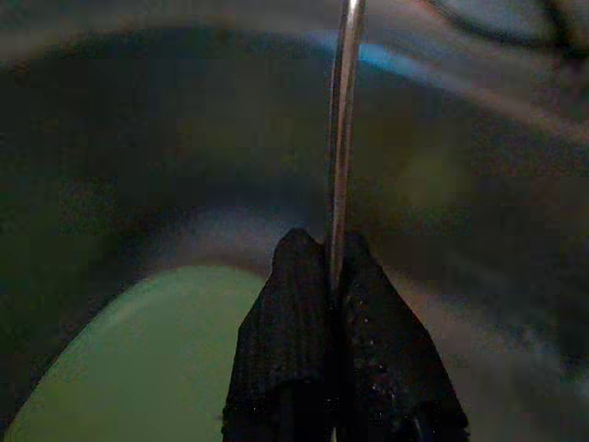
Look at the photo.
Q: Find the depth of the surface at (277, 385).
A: about 0.056m
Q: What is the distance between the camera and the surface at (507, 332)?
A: about 0.281m
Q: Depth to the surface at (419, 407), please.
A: about 0.054m
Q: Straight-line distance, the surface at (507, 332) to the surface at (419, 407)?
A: about 0.277m
